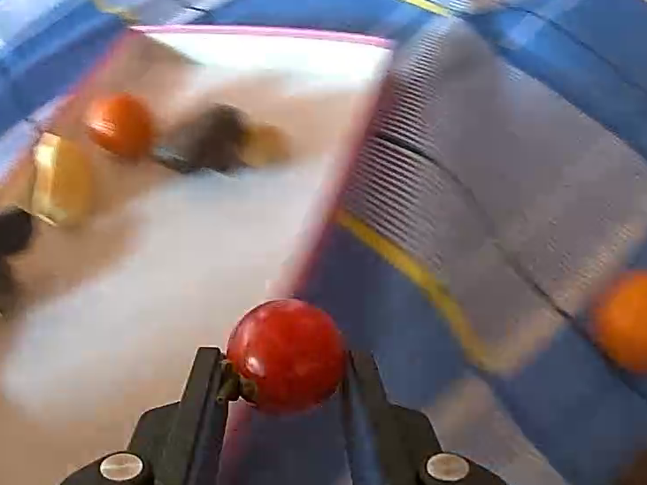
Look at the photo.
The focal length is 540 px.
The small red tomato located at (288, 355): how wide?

approximately 2.7 centimetres

